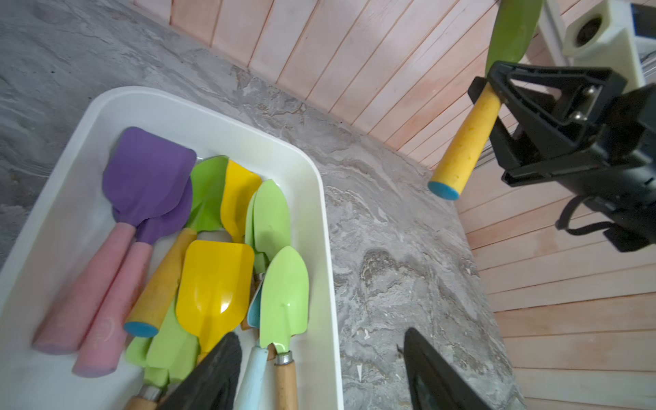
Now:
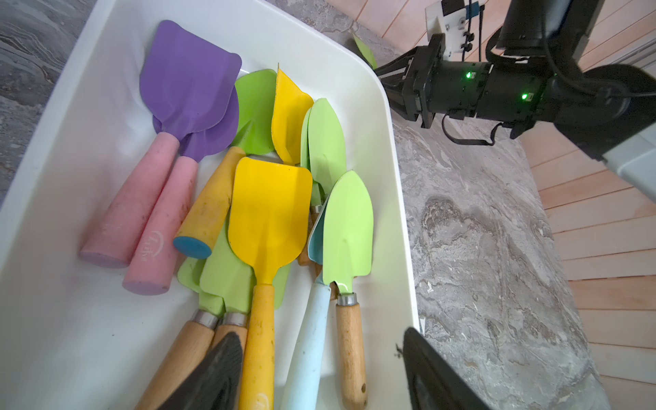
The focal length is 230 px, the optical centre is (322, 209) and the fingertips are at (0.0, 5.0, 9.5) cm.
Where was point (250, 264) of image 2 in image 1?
[196, 335]
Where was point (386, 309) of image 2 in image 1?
[318, 364]
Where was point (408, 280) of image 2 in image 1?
[333, 340]
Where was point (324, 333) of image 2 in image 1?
[259, 394]
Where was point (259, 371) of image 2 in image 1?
out of view
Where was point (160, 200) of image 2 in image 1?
[113, 286]
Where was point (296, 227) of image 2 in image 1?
[240, 296]
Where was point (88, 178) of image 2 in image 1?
[49, 276]
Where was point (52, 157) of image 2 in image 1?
[26, 264]
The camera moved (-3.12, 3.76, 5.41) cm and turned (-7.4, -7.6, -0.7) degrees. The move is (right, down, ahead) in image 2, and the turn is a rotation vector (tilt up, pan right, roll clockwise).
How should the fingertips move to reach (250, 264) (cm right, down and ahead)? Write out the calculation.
In image 1: (196, 335)
Lens distortion: small, but non-square pixels can throw off triangulation
Depth ≈ 19.1 cm
Right of the camera ≈ -5.9 cm
Down from the camera ≈ 4.3 cm
From the fingertips = (right, down, depth) − fingertips = (-5.9, 4.3, 19.1) − (0.0, 5.0, 9.5) = (-5.9, -0.7, 9.6) cm
Is that point where the fingertips would close? no
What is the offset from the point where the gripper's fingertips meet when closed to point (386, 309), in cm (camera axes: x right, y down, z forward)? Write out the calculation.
In image 1: (318, 364)
Lens distortion: small
With the camera's turn undone = (318, 364) rotated by (7.4, 7.6, 0.7) degrees = (346, 325)
Parallax in x = 346 − 386 = -40 px
Pixels from centre = 346 − 322 = 24 px
Depth = (focal length × move right − pixels from centre × move ahead) / parallax = (230 × (-3.12) − 24 × 5.41) / (-40) = (-717.6 − 129.84) / (-40) = -847.44 / (-40) = 21.2 cm
Right of the camera ≈ 5.9 cm
Down from the camera ≈ 8.7 cm
From the fingertips = (right, down, depth) − fingertips = (5.9, 8.7, 21.2) − (0.0, 5.0, 9.5) = (5.9, 3.7, 11.7) cm
Is that point where the fingertips would close? no
